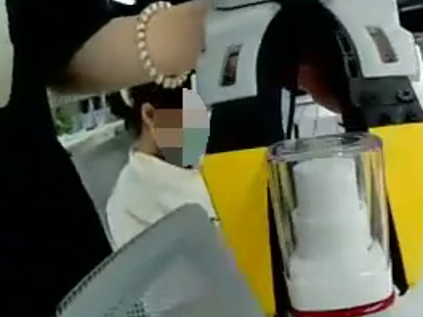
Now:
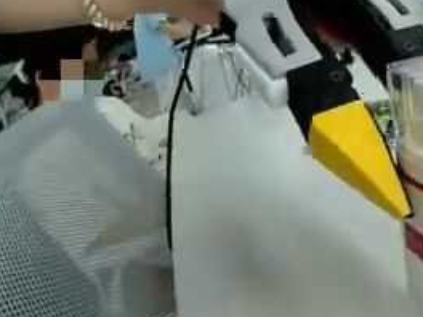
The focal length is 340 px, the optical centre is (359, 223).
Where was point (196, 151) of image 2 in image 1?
hidden
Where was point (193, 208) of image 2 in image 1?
out of view
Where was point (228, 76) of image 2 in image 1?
hidden
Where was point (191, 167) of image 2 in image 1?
out of view
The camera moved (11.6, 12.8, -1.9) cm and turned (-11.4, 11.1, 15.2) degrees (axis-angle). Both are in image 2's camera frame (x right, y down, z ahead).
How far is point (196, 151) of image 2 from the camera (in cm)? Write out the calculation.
In image 1: hidden, so can't triangulate
Estimated depth ~ 42.3 cm
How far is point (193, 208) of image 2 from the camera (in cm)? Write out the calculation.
In image 1: out of view, so can't triangulate
Estimated depth ~ 30.0 cm
